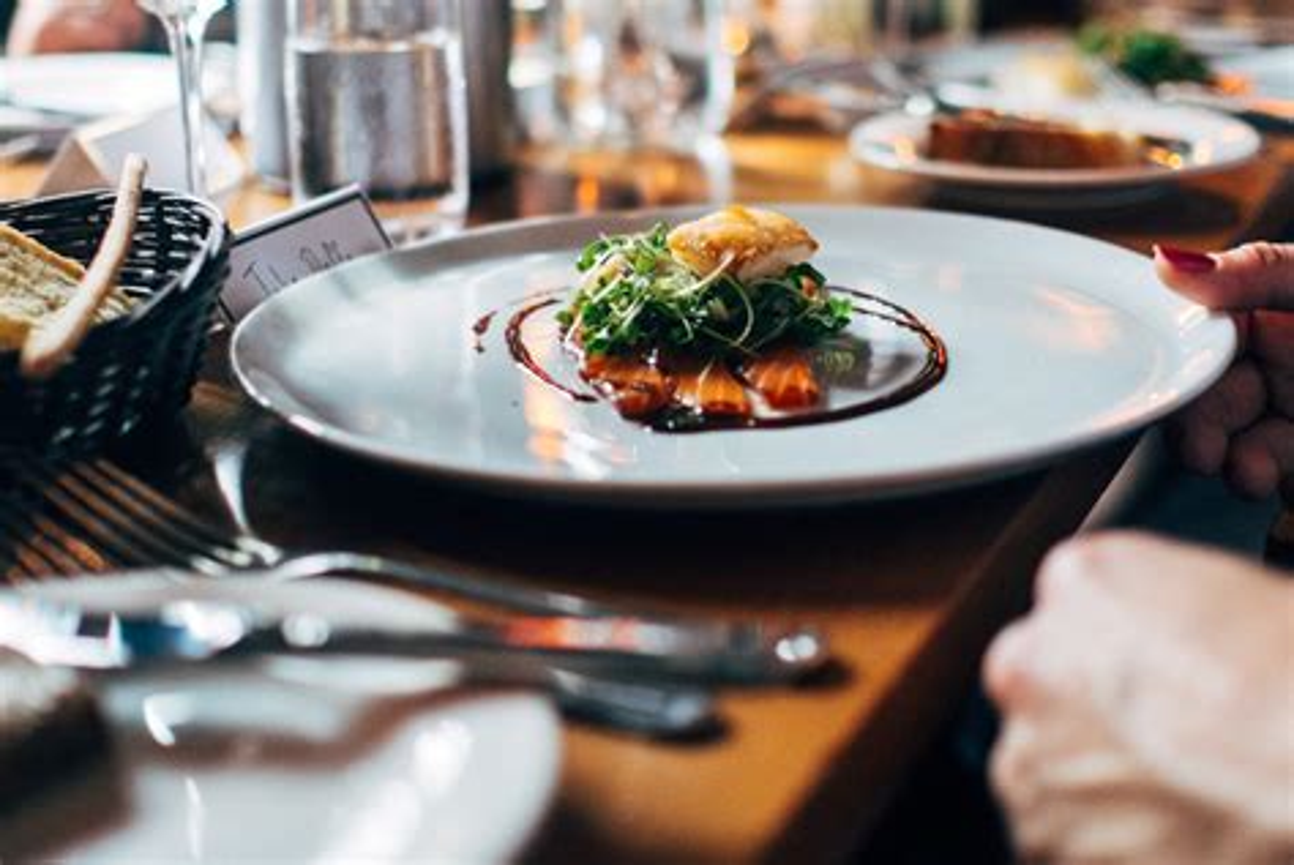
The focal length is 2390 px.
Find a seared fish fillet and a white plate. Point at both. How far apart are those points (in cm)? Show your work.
Seared fish fillet: pixel (741, 244), depth ≈ 74.6 cm
White plate: pixel (528, 437), depth ≈ 64.0 cm
Offset in the image plane ≈ 8.6 cm
Depth offset = 74.6 - 64.0 = 10.6 cm
Distance = √(offset in the image plane² + depth offset²) = √(8.6² + 10.6²) = 13.6 cm
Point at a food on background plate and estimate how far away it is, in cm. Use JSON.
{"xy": [1030, 143], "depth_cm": 98.6}
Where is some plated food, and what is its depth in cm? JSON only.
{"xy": [716, 326], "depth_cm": 72.6}
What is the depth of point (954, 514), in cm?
61.6
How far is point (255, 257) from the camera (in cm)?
76.6
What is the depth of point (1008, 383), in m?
0.680
